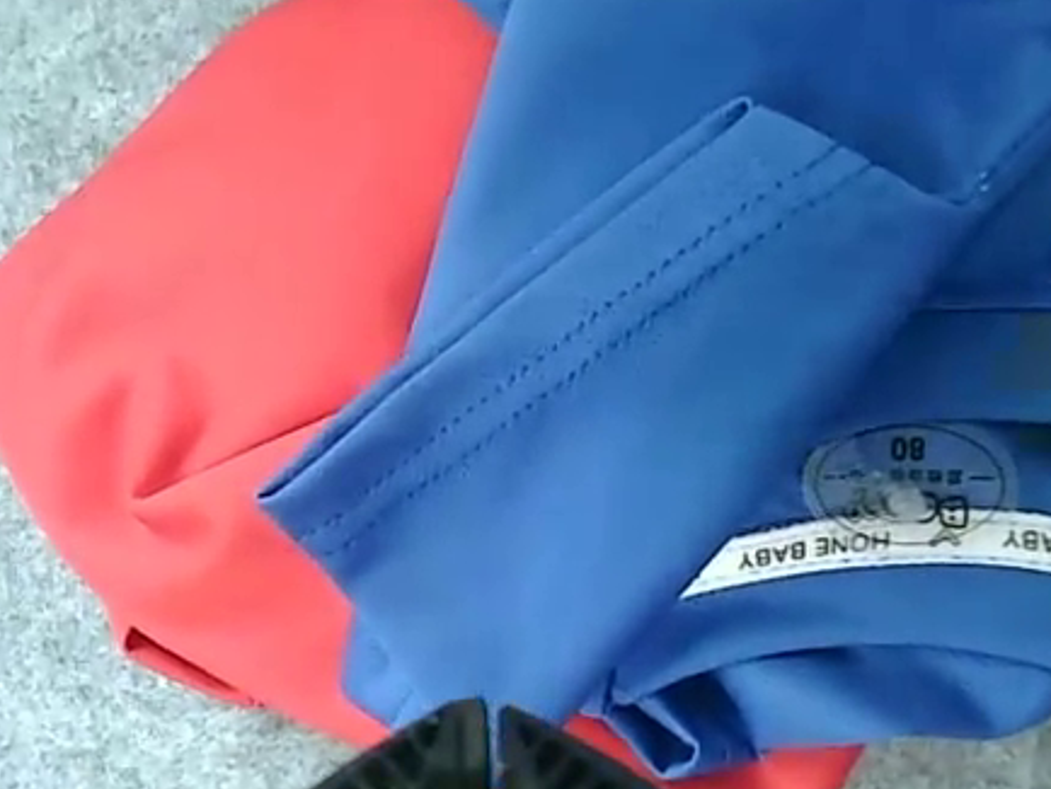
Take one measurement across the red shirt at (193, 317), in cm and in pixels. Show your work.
True size: about 12.8 cm
Edge pixels: (138, 660), (241, 27)
Apparent size = sqrt((241 - 138)^2 + (660 - 27)^2) = 641 px
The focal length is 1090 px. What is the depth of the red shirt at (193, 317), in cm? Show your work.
Distance from the camera = focal length * true size / apparent size = 1090 * 12.8 / 641 = 21.8 cm
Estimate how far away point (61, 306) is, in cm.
21.7
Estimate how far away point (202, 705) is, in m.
0.255
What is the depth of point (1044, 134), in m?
0.179
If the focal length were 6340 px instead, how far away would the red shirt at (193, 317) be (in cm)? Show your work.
Distance from the camera = focal length * true size / apparent size = 6340 * 12.8 / 641 = 126.6 cm
